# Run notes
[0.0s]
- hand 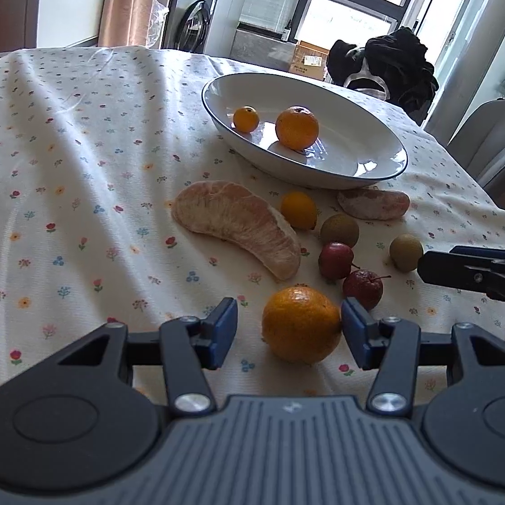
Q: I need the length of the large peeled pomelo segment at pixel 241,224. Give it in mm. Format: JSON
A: {"result_mm": 87}
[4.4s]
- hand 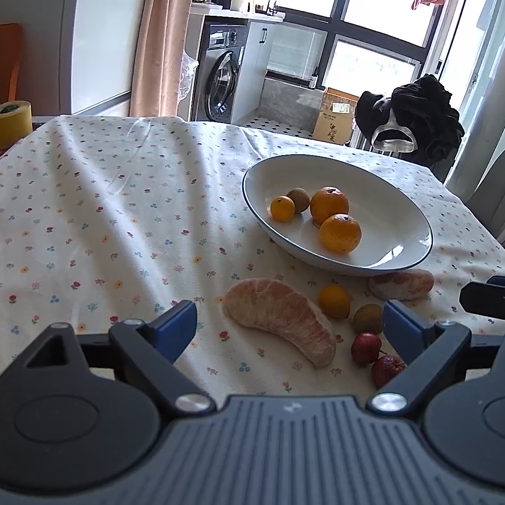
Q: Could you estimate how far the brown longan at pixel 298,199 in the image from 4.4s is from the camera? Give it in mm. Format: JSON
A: {"result_mm": 351}
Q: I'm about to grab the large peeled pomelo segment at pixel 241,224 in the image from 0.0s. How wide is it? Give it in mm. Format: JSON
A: {"result_mm": 35}
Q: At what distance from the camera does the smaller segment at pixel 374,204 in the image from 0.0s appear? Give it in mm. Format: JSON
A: {"result_mm": 266}
